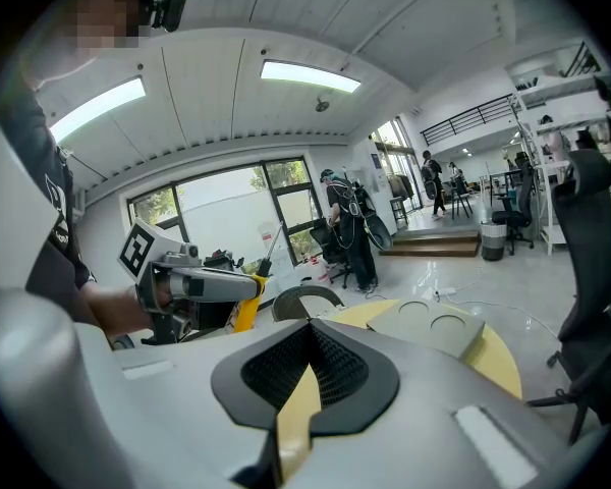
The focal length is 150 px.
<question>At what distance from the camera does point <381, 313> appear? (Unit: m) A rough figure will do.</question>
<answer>0.4 m</answer>
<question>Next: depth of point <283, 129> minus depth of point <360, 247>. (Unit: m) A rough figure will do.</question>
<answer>0.5 m</answer>
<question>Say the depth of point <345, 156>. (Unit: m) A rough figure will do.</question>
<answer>3.3 m</answer>
